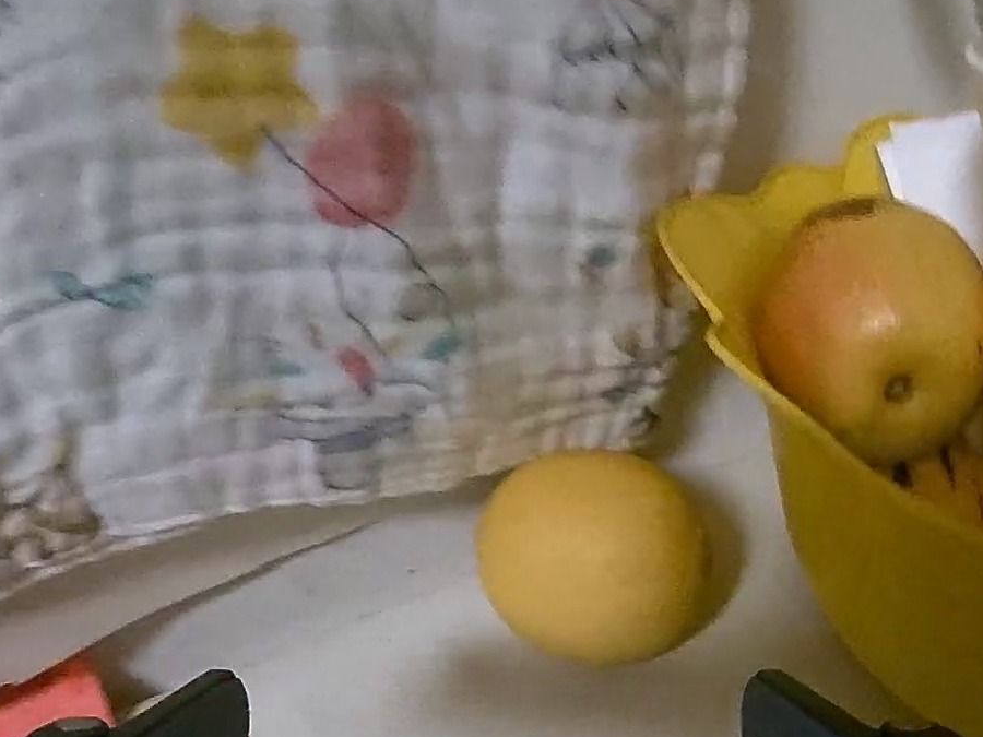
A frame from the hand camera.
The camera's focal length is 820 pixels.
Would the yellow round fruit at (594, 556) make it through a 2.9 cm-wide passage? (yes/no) No
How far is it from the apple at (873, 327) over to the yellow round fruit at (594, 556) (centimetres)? Estimated: 8.4 cm.
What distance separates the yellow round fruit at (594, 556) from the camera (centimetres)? 19.3 cm from the camera.
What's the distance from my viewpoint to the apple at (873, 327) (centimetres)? Somewhere near 14.9 cm.
